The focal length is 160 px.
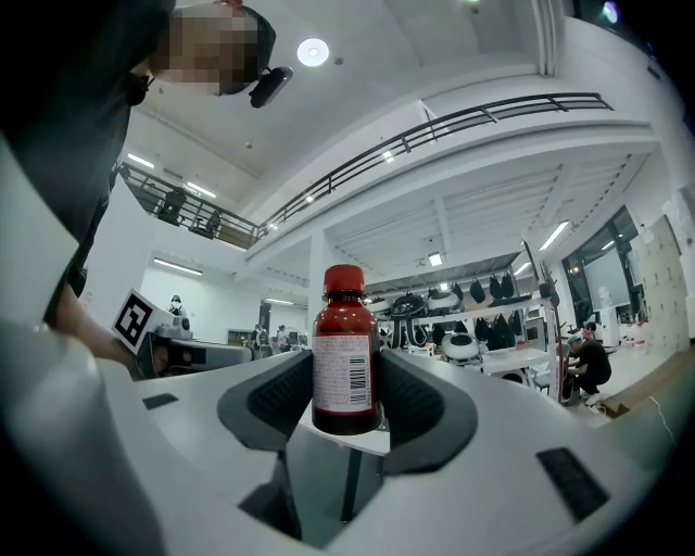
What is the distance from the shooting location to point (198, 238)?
2610mm

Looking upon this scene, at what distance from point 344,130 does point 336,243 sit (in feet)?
8.47

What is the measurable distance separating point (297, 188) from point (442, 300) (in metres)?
4.64

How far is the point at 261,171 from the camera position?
4.18 metres

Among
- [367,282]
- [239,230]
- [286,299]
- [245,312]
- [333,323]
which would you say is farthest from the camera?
[286,299]

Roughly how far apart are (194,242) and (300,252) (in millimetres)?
2299

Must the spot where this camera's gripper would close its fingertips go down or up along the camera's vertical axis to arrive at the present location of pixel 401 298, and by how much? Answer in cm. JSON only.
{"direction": "down", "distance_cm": 17.6}

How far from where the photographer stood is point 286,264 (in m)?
3.79

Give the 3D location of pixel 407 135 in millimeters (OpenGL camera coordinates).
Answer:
(871, 2006, -1907)

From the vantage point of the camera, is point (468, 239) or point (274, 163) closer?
point (468, 239)

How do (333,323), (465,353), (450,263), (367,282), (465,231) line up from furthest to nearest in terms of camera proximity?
1. (465,231)
2. (367,282)
3. (450,263)
4. (465,353)
5. (333,323)

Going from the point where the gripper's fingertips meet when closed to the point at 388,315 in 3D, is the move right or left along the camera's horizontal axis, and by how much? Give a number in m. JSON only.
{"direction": "right", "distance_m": 0.390}

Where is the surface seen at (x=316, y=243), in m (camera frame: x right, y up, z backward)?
(-0.408, 0.382, -2.109)

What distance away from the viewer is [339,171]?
8.391ft

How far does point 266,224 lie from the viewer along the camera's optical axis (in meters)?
3.81

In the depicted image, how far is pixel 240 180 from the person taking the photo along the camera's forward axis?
14.418ft

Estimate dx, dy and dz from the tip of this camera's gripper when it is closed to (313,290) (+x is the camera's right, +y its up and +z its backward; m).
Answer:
(-0.400, -0.153, -1.806)

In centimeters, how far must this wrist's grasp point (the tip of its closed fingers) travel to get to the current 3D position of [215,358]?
15.8

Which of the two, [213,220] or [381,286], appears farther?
[213,220]

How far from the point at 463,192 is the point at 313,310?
2360 mm

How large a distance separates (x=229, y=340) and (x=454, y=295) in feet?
16.39

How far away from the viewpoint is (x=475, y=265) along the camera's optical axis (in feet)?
4.03

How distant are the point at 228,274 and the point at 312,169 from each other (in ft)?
11.89

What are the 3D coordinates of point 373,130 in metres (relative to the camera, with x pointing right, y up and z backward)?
(0.584, 3.300, -3.105)

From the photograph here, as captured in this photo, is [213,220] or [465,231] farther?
[213,220]

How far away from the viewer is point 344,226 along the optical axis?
2.06 m

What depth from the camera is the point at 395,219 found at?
2320mm
